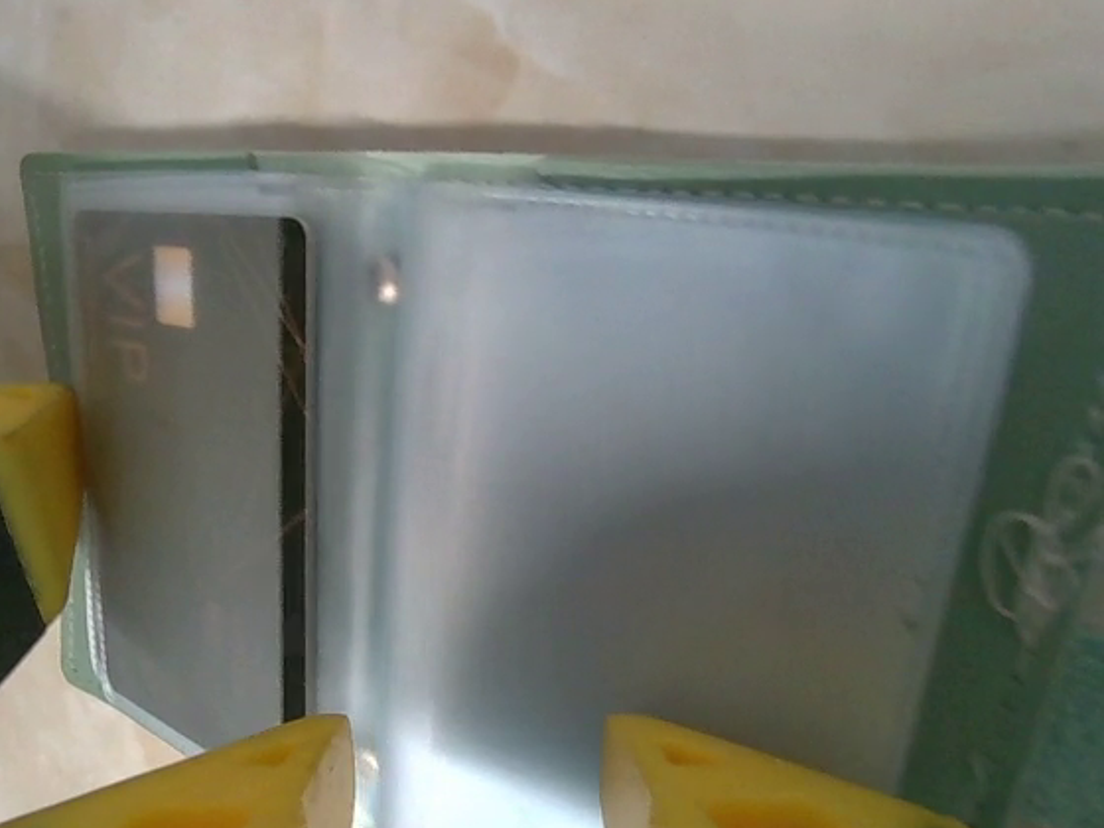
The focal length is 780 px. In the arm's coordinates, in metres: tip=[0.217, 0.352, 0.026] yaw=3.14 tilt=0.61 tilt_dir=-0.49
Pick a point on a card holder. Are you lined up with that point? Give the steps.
Card holder: at (1041, 570)
Spot straight below the gripper: (523, 712)
Error right in the picture ≈ 0.054 m
Error up in the picture ≈ 0.028 m
Picture right, in the arm's axes = (cos(yaw), sin(yaw)) = (cos(3.14), sin(3.14)) = (-1.000, 0.002)
Picture up, in the arm's axes = (-sin(yaw), cos(yaw)) = (-0.002, -1.000)
Move = error right × picture right + error up × picture up = 0.054 × (-1.000, 0.002) + 0.028 × (-0.002, -1.000) = (-0.054, -0.028) m
Target = tip + move = (0.217, 0.352) + (-0.054, -0.028) = (0.163, 0.324) m
Length of the move = √((-0.054)² + (-0.028)²) = 0.061 m
Lined up (within 0.02 m)? 0.061 ≥ 0.02, so no
